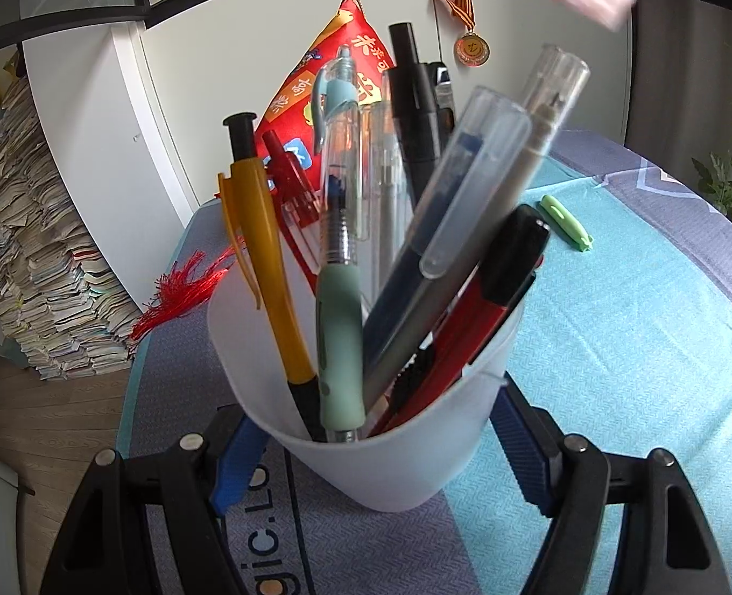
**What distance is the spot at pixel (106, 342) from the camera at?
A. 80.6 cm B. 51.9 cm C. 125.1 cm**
A

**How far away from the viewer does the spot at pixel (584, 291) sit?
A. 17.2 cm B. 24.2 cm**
A

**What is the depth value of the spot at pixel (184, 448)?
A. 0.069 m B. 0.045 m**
A

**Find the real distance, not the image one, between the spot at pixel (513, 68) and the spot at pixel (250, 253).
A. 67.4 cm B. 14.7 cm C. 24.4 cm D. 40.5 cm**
A

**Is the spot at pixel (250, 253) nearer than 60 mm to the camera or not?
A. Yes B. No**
B

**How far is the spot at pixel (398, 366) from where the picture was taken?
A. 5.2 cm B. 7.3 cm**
B

